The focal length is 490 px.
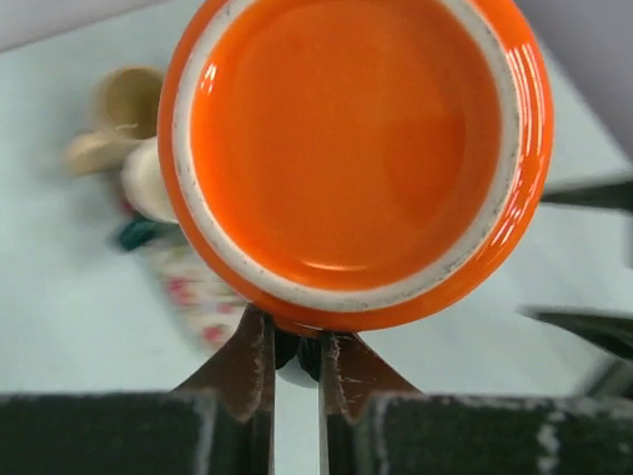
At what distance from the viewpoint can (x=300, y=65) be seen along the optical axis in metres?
0.105

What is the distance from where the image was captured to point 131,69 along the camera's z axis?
1.536ft

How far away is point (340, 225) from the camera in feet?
0.345

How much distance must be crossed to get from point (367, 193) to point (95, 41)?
0.580 metres

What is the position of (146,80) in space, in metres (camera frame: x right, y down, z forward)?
(-0.170, -0.156, 0.485)

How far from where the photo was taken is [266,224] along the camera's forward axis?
0.107 metres

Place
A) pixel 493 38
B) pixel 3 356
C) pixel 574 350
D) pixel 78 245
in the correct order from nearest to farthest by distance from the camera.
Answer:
pixel 493 38
pixel 3 356
pixel 78 245
pixel 574 350

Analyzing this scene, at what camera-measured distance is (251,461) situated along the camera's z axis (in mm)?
49

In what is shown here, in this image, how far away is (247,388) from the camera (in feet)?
0.259

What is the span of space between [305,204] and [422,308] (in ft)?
0.108

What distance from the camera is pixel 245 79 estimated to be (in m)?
0.107

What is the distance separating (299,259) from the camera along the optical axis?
10.6 cm

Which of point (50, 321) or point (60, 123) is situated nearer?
point (50, 321)

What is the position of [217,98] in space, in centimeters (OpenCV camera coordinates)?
(-2.2, -3.0, 10.7)

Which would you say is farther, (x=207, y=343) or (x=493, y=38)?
(x=207, y=343)

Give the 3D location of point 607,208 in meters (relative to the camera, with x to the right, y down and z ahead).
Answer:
(0.171, -0.017, 0.287)

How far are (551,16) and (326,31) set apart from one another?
883 mm

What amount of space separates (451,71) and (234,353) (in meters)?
0.072

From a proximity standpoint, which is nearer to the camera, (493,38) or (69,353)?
(493,38)

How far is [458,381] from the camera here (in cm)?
57.4

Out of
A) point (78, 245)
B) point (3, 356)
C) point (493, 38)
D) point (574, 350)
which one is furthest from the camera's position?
point (574, 350)
